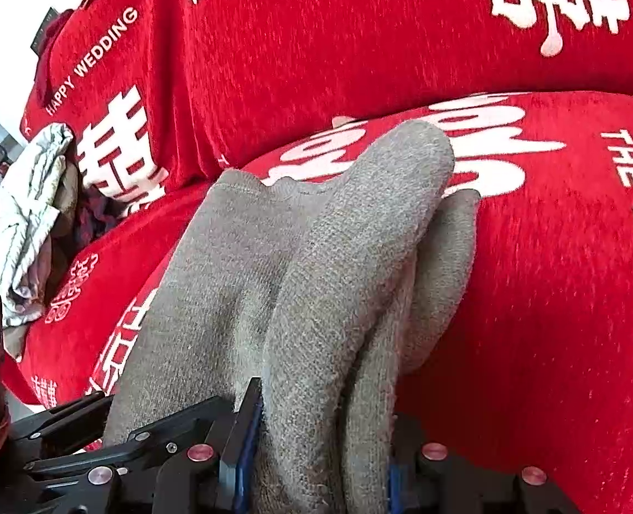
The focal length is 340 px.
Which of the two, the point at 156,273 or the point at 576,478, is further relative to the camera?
the point at 156,273

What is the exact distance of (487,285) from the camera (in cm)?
17.1

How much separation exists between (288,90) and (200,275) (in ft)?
1.15

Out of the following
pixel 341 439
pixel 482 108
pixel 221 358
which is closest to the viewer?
pixel 341 439

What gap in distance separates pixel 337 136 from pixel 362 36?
14.6cm

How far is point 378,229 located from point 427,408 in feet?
0.30

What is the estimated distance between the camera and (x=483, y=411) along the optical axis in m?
0.13

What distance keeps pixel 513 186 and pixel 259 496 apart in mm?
244

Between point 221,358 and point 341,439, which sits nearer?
point 341,439

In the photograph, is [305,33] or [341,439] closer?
[341,439]

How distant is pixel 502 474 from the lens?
0.209 ft

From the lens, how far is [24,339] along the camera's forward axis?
65.1 cm

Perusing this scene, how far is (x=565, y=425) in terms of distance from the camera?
10.5cm

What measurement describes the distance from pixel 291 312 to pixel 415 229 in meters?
0.05

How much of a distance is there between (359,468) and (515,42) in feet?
1.39

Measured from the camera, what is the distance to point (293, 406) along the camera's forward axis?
0.09 metres

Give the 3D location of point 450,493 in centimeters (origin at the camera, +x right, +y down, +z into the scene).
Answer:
(3.0, 5.0, 5.7)

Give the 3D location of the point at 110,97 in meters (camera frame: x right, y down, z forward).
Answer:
(-0.449, -0.371, 0.596)

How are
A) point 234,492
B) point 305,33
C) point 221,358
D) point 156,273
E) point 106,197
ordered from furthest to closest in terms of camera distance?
point 106,197, point 156,273, point 305,33, point 221,358, point 234,492

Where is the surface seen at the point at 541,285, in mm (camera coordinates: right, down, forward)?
(121, 12, 154)

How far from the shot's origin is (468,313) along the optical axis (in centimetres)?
16.4

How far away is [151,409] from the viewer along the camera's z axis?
13.6 centimetres

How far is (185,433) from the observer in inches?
4.85
